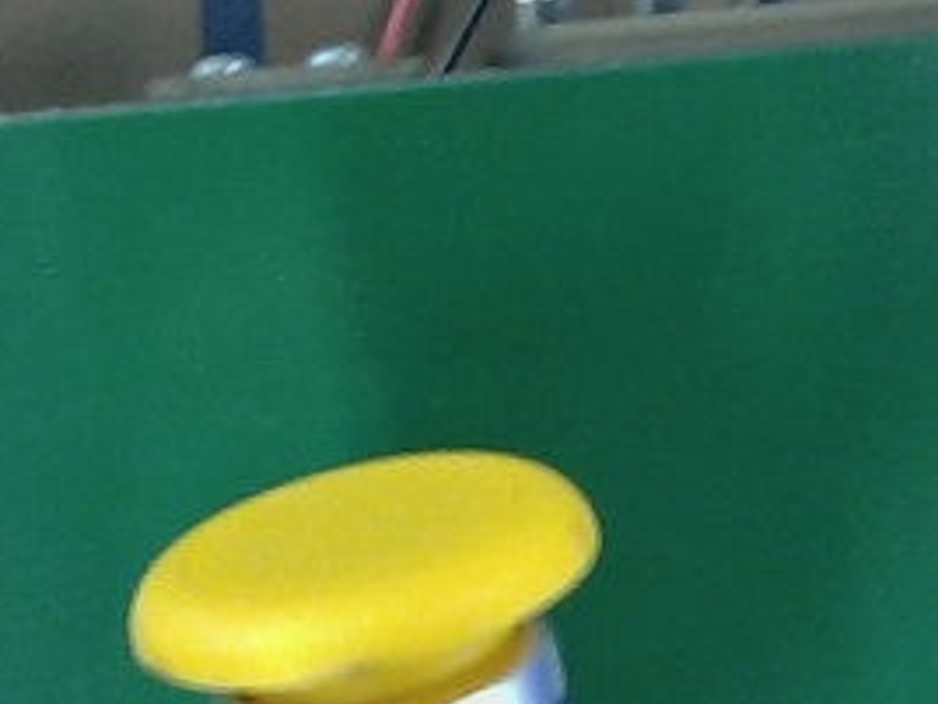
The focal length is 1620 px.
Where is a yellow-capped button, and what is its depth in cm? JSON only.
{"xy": [351, 597], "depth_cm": 13.7}
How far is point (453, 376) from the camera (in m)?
0.20
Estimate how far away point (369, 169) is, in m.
0.20
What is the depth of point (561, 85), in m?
0.20
